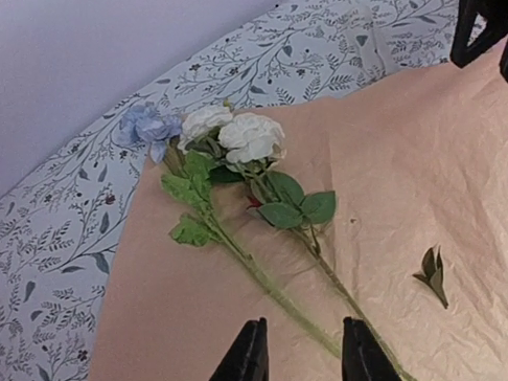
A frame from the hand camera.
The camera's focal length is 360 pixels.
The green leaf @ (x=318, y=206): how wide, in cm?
Something like 3.5 cm.
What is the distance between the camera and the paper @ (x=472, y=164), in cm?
About 31.6 cm.
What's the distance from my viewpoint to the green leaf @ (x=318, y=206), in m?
I'd say 0.358 m.
